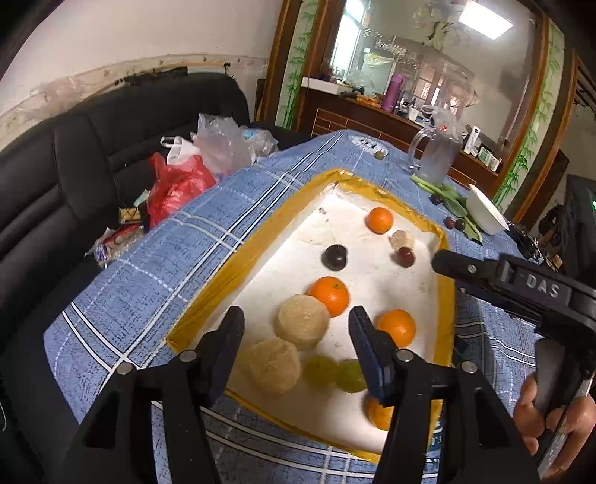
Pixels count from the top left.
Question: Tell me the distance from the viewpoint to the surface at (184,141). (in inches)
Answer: The surface at (184,141) sits about 26.5 inches away.

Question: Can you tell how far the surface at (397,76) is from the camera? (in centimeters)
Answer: Estimated at 80.5 centimeters.

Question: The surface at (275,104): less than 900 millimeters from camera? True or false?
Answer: false

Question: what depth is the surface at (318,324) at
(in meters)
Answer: Depth: 0.155 meters.

